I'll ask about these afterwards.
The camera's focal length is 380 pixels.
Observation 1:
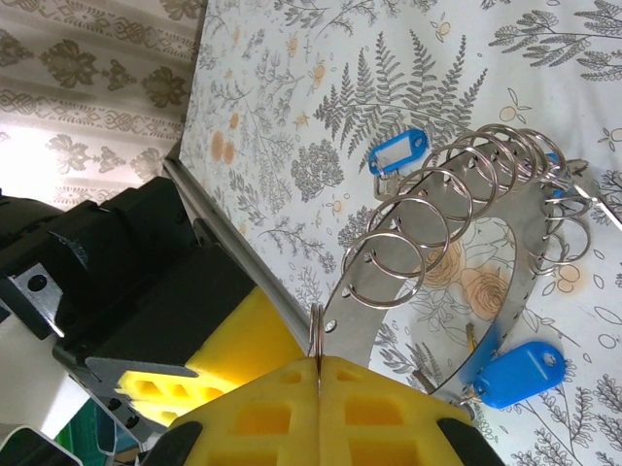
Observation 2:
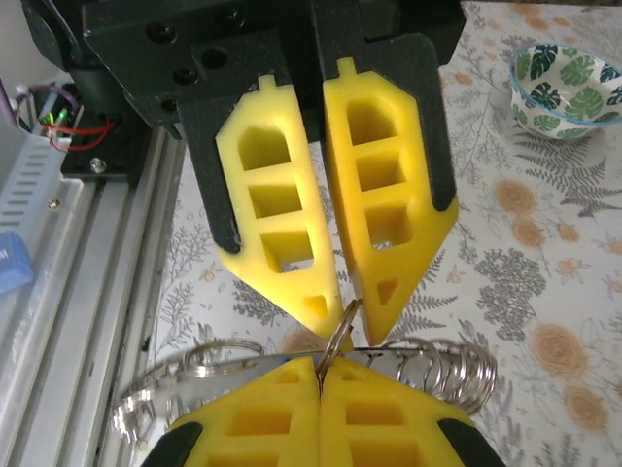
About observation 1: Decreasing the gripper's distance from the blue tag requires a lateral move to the right.
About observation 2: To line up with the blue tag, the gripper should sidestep left.
